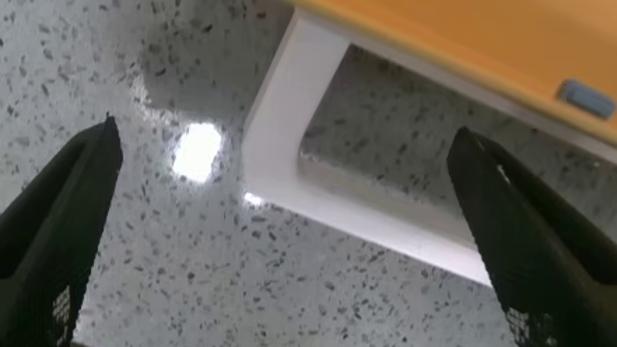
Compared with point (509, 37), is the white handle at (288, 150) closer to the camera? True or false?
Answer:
True.
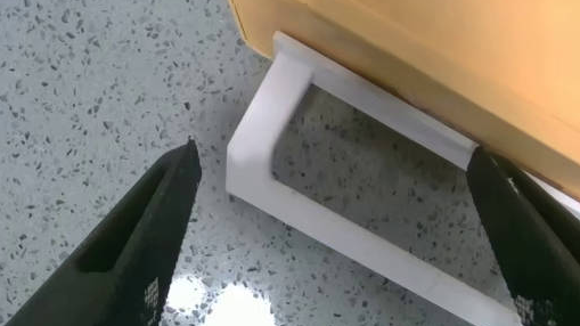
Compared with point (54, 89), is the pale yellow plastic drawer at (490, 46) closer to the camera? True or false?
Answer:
True.
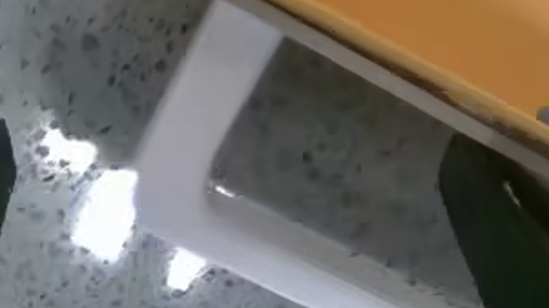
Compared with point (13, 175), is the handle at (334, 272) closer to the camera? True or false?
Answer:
False.
